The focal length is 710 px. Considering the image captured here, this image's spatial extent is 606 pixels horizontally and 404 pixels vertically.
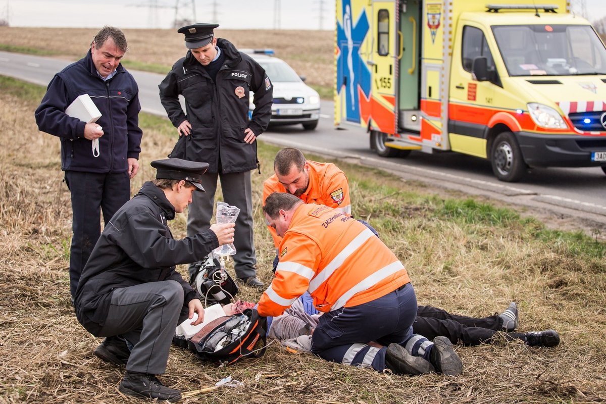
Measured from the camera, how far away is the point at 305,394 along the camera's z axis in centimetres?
406

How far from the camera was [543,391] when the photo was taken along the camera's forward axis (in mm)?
3988

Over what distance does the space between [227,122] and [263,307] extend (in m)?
2.15

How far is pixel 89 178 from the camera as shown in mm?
5070

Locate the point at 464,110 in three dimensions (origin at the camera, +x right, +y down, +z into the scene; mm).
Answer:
(2493, -1416, 10898)

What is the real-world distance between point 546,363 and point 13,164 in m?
8.69

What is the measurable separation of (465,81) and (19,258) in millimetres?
7093

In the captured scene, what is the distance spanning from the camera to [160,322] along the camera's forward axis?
3.92 m

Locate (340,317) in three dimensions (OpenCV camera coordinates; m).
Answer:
(0.24, 0.73, 4.44)

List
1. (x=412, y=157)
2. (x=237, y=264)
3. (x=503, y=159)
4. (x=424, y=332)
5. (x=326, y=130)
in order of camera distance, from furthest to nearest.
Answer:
1. (x=326, y=130)
2. (x=412, y=157)
3. (x=503, y=159)
4. (x=237, y=264)
5. (x=424, y=332)

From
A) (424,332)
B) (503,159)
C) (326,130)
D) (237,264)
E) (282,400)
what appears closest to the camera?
(282,400)

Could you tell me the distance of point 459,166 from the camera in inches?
473

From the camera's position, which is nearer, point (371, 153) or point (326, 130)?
point (371, 153)

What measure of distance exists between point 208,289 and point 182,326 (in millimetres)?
669

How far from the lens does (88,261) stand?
399cm

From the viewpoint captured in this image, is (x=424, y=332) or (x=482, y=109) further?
(x=482, y=109)

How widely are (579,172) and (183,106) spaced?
35.3 ft

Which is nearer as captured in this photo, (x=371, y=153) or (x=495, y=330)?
(x=495, y=330)

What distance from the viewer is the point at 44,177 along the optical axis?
9.88 metres

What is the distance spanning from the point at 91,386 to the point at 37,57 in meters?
40.5

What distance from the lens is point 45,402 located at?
383 centimetres

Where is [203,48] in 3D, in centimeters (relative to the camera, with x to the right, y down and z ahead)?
(-82, -127, 581)

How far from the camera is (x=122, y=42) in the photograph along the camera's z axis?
193 inches
